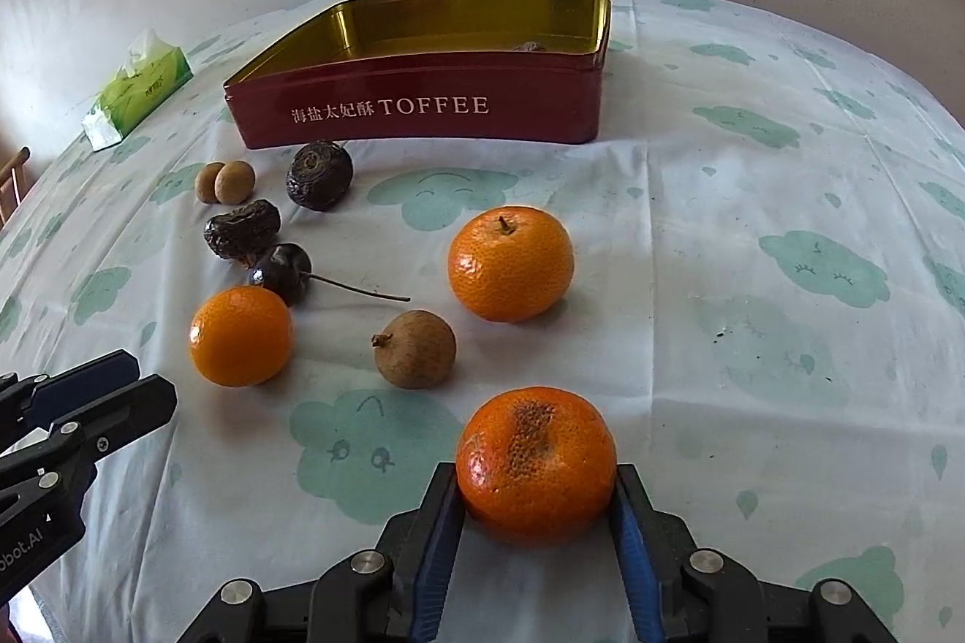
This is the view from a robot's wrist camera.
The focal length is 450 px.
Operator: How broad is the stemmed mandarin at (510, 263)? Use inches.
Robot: 1.6 in
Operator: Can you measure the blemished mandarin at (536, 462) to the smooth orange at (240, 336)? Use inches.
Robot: 4.1 in
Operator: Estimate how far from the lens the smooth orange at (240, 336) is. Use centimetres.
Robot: 12.5 cm
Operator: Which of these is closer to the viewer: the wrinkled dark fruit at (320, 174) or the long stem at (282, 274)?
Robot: The long stem
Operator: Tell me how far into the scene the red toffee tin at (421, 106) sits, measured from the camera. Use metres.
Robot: 0.205 m
